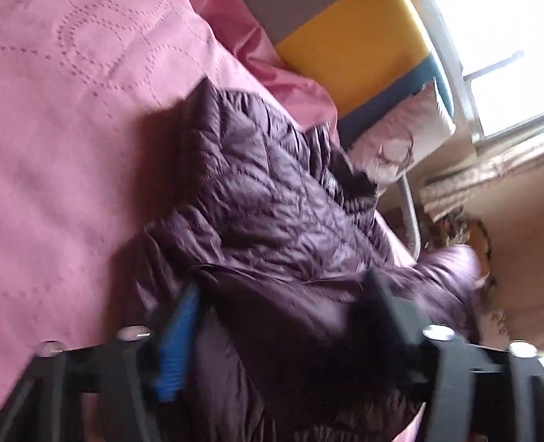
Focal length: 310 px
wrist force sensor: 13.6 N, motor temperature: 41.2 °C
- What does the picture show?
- A gripper is in front of a crinkled dark purple garment lying on a pink bed, with a cushion and a bright window in the background.
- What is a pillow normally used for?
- Resting your head
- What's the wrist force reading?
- The wrist force sensor reads 13.6 N.
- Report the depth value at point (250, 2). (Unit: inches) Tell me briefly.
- Looks like 28.9 in.
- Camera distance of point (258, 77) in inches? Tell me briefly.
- About 31.7 in from the camera.
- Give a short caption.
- Dark purple garment on pink bedding
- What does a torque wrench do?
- It tightens a bolt or nut to a set torque.
